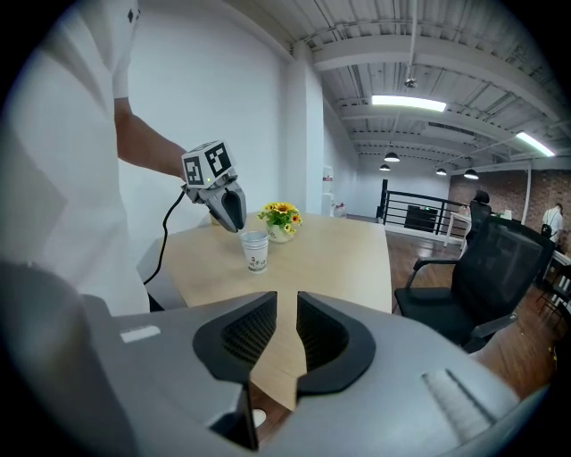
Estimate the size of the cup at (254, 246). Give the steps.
Actual size: about 11.3 cm
Edge pixels: (254, 231), (254, 271)
Apparent size = 271 - 231 = 40 px
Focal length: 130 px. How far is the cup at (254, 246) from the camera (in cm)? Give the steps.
Distance from the camera = focal length * actual size / apparent size = 130 * 11.3 / 40 = 36.7 cm
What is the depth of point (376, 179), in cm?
422.9
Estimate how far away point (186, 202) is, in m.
0.649
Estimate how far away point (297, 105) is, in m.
1.103
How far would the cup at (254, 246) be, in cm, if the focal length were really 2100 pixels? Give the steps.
Distance from the camera = focal length * actual size / apparent size = 2100 * 11.3 / 40 = 593.2 cm
